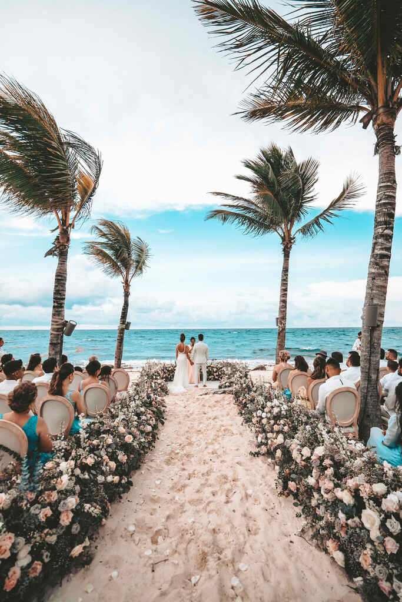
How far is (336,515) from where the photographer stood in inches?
90.2

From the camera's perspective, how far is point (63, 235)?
22.7 feet

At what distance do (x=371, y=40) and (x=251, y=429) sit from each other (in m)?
6.55

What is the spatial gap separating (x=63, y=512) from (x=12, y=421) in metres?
0.98

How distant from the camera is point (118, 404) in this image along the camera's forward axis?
4875mm

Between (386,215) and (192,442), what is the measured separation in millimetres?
5091

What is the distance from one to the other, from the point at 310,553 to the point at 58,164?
24.8 feet

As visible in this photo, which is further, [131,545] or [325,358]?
[325,358]

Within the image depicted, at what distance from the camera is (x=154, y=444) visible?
15.7 feet

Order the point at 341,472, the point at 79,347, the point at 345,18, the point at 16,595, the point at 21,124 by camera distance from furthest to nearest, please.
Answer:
the point at 79,347 → the point at 21,124 → the point at 345,18 → the point at 341,472 → the point at 16,595

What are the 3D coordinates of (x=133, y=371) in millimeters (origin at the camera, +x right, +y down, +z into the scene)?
(-4326, 4573, 16953)

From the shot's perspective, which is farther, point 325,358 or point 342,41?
point 325,358

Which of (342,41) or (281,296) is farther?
(281,296)

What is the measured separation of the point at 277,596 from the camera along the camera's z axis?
2.14 metres

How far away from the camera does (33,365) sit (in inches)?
231

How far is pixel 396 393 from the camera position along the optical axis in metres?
2.55

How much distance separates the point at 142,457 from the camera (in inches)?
167

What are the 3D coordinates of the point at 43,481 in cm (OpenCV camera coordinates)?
(-131, 150, 218)

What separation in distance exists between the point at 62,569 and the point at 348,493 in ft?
7.94

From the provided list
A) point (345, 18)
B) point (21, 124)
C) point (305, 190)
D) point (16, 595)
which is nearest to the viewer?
point (16, 595)

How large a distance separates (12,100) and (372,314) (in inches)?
296

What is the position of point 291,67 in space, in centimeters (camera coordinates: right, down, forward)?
(153, -396, 446)

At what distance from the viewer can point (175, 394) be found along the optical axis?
29.3 ft
